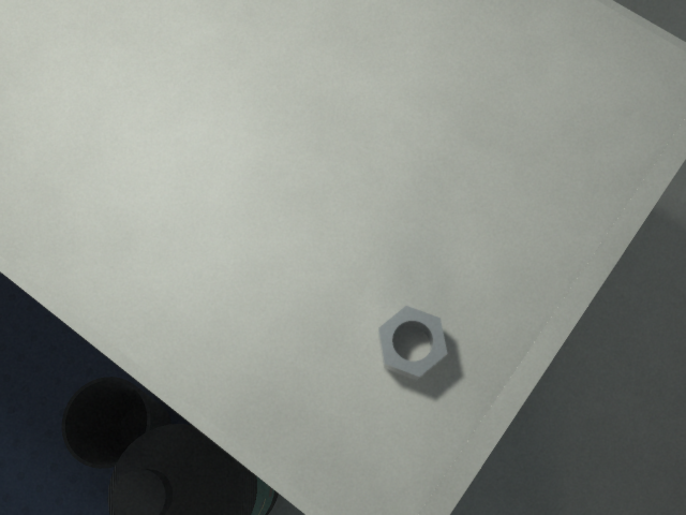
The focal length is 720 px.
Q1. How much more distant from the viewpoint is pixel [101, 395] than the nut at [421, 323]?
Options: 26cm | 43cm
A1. 43cm

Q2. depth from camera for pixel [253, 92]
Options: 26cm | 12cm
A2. 26cm

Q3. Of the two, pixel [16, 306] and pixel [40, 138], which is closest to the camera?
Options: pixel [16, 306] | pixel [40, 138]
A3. pixel [40, 138]

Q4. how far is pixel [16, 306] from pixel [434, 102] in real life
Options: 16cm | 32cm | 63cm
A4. 63cm

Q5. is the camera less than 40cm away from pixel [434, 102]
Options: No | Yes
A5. Yes

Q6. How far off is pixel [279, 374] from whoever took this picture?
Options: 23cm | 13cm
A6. 23cm

